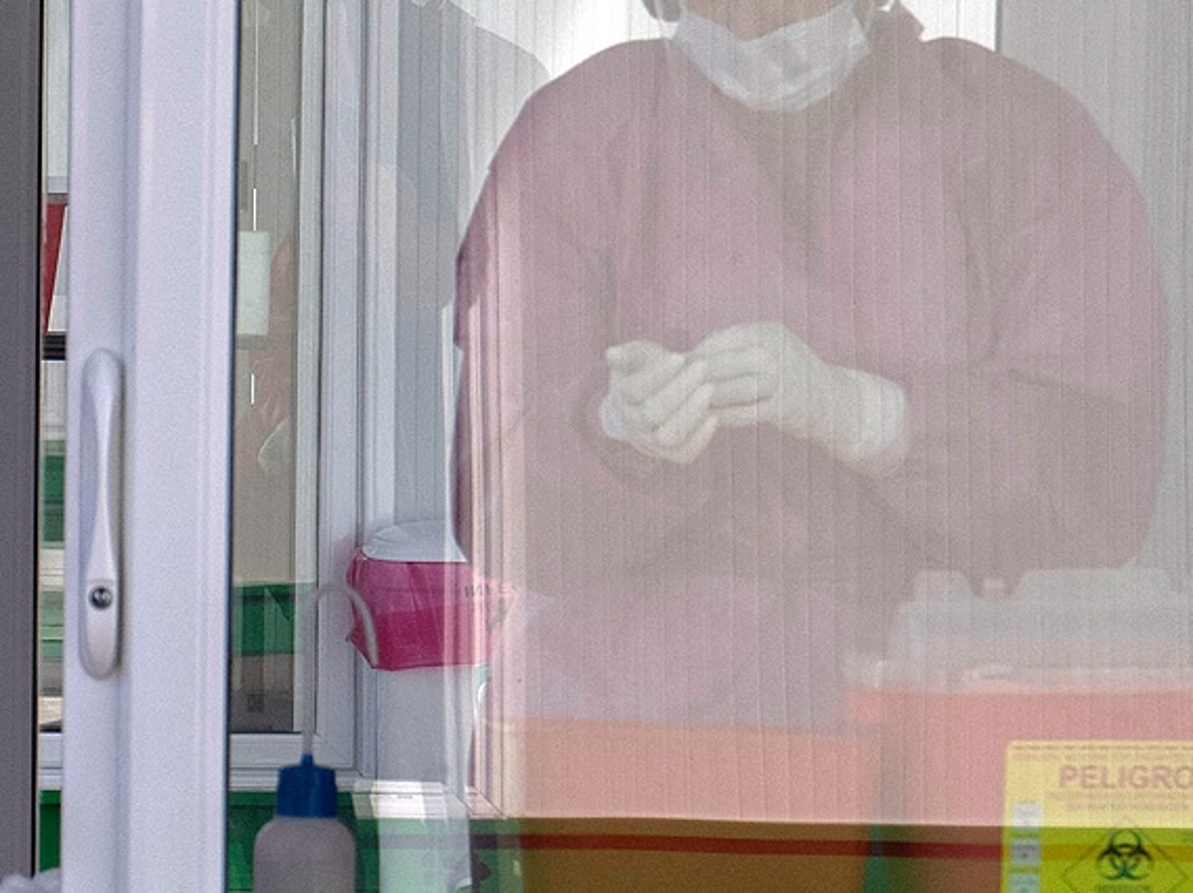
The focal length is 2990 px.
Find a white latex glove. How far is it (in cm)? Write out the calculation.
Location: (801, 393)
Edge pixels: (697, 349), (902, 437)
Apparent span = √((902 - 697)² + (437 - 349)²) = 223 px
Physical span ≈ 18.6 cm
Depth = focal length · physical span / apparent span = 2990 · 18.6 / 223 = 249.4 cm
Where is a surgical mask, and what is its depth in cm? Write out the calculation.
Location: (776, 59)
Edge pixels: (686, 57), (864, 55)
Apparent span = √((864 - 686)² + (57 - 55)²) = 178 px
Physical span ≈ 14.7 cm
Depth = focal length · physical span / apparent span = 2990 · 14.7 / 178 = 246.9 cm
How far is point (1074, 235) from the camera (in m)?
2.450
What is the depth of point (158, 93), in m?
2.528
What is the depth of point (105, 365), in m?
2.525
